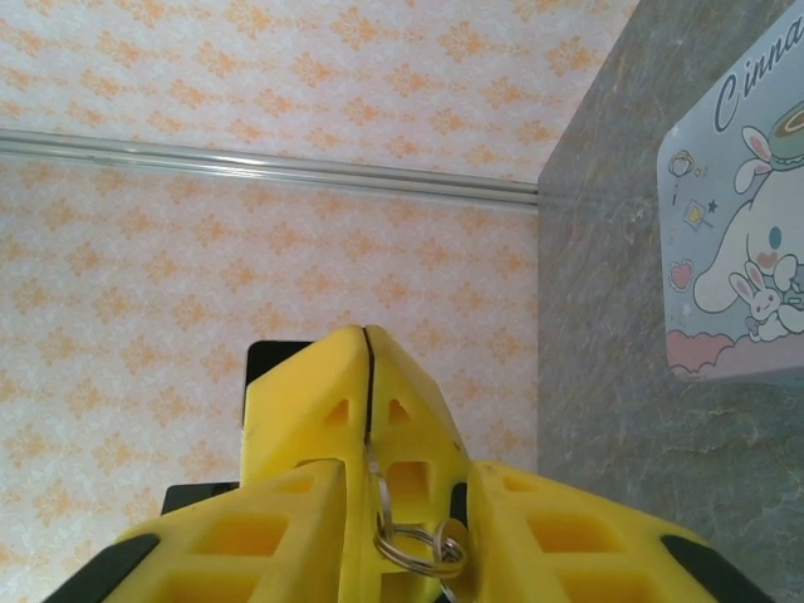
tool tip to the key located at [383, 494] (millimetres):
7
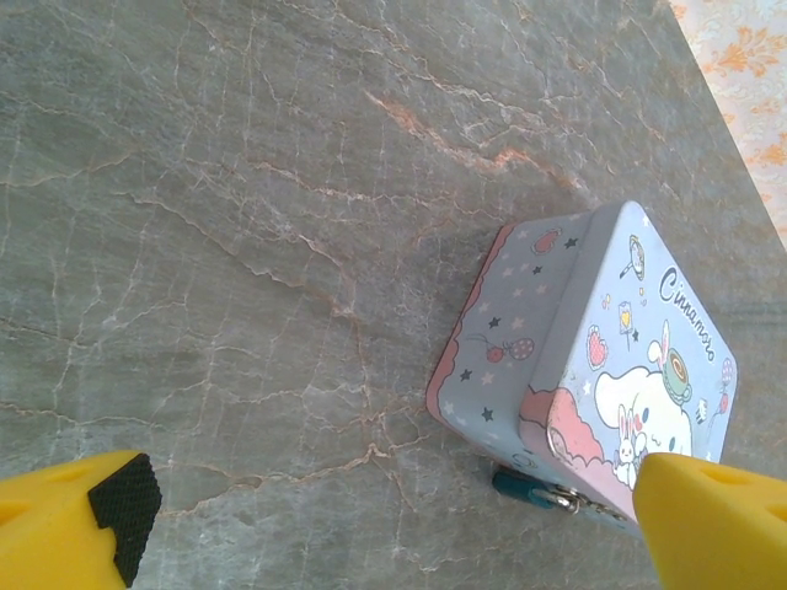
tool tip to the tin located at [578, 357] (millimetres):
130
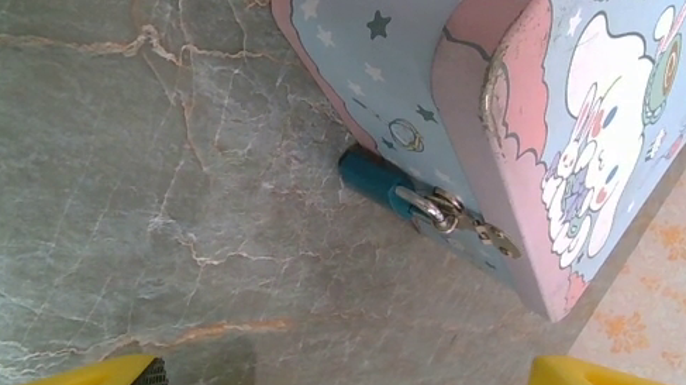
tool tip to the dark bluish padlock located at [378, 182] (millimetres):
106
